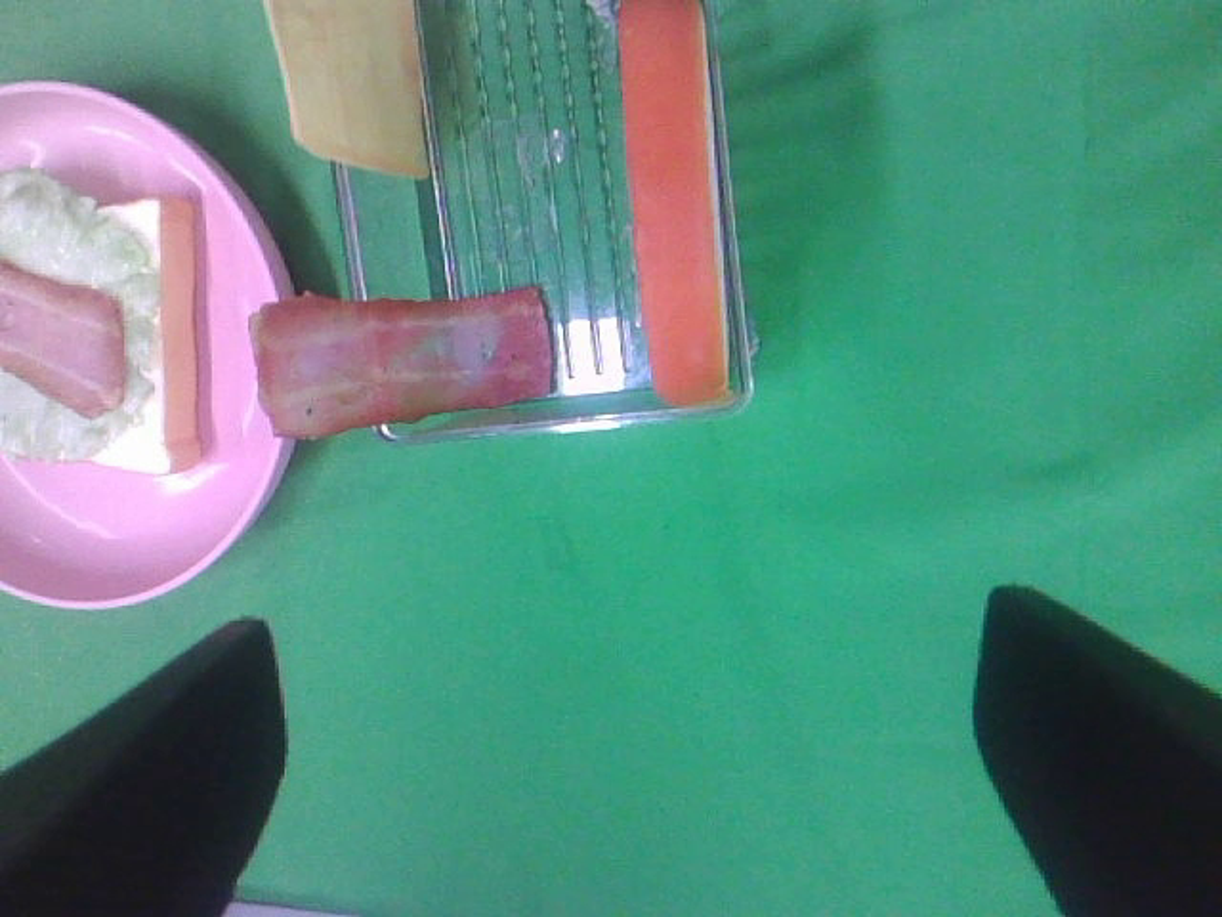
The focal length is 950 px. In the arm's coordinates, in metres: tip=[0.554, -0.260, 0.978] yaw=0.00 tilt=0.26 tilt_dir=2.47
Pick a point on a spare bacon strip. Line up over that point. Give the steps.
Spare bacon strip: at (401, 358)
Spot straight below the gripper: (726, 383)
Gap right in the image ~ -0.111 m
Gap up in the image ~ 0.009 m
Image right, in the arm's axes = (cos(yaw), sin(yaw)) = (cos(0.00), sin(0.00)) = (1.000, 0.000)
Image up, in the arm's axes = (-sin(yaw), cos(yaw)) = (0.000, 1.000)
Move = gap right * image right + gap up * image up = -0.111 * (1.000, 0.000) + 0.009 * (0.000, 1.000) = (-0.111, 0.009) m
Target = tip + move = (0.554, -0.260) + (-0.111, 0.009) = (0.443, -0.251) m
Distance to move = sqrt((-0.111)**2 + 0.009**2) = 0.111 m
Lined up before moving (within 0.02 m)? 0.111 >= 0.02, so no
